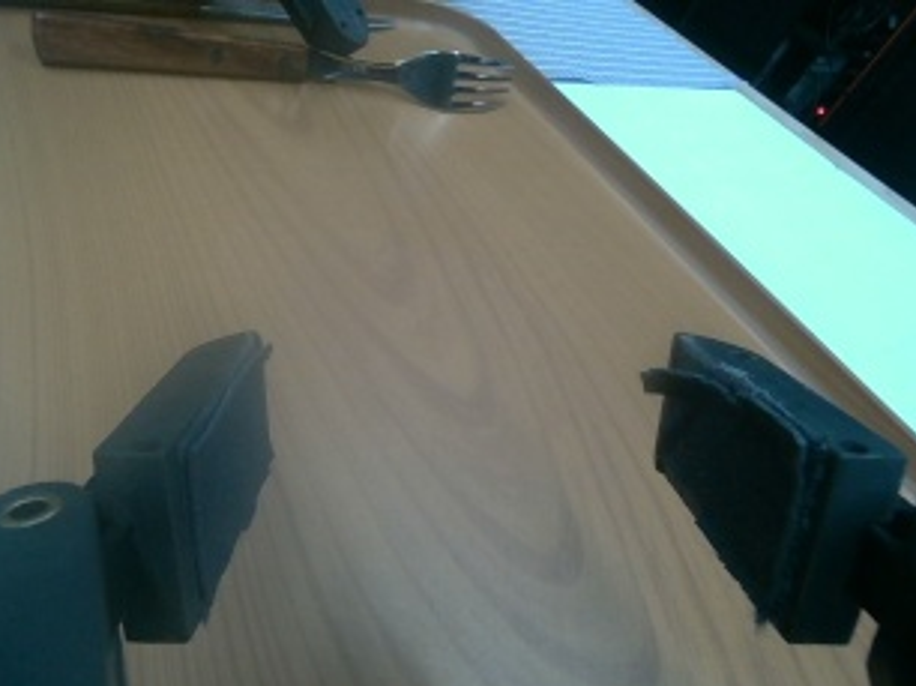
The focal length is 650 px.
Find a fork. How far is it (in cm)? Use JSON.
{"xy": [453, 82], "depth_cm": 29.8}
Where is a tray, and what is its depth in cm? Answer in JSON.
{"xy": [462, 268], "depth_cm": 22.2}
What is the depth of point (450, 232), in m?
0.23
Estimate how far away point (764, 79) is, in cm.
162.2
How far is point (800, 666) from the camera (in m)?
0.16
